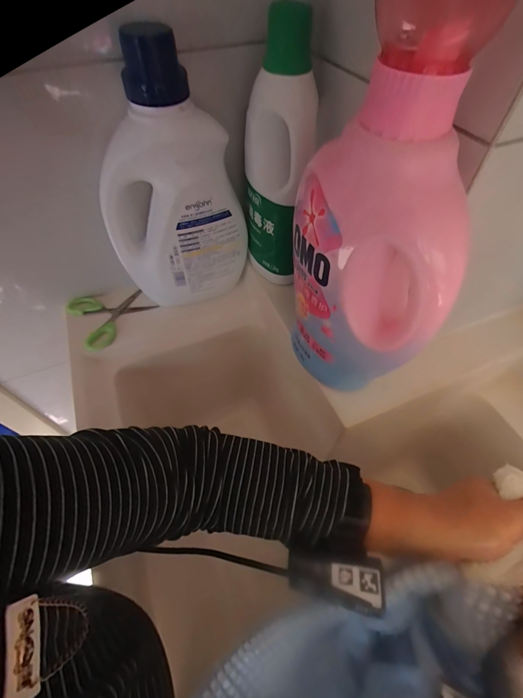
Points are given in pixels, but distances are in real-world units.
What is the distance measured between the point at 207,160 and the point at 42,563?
366 mm

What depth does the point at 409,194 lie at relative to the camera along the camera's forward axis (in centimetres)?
19.2

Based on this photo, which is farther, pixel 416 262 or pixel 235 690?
pixel 235 690

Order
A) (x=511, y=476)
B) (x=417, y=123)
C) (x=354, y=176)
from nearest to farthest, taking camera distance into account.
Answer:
(x=417, y=123)
(x=354, y=176)
(x=511, y=476)

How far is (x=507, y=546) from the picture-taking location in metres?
0.237

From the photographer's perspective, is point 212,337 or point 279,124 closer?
point 279,124

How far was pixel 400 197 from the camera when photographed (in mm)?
194

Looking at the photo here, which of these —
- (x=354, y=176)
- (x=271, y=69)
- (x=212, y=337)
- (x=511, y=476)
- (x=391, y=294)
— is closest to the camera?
(x=354, y=176)

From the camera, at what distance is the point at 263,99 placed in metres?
0.319

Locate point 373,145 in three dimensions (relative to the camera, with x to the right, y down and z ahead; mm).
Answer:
(67, -121, 189)

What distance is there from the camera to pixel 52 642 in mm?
162

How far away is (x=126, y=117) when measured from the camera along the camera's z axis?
32.7 centimetres

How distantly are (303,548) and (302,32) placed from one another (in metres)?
0.441

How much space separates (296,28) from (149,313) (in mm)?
367

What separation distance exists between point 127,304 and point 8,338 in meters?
1.145

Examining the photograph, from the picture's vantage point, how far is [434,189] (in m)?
0.187

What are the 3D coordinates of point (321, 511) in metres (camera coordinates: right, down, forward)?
(0.047, 0.129, 0.253)

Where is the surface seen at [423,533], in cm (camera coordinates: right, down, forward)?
(12.7, 14.4, 24.9)

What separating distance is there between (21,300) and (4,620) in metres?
1.346

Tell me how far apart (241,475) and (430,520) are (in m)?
0.155

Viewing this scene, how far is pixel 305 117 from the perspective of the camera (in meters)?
0.315

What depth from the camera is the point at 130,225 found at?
1.413ft
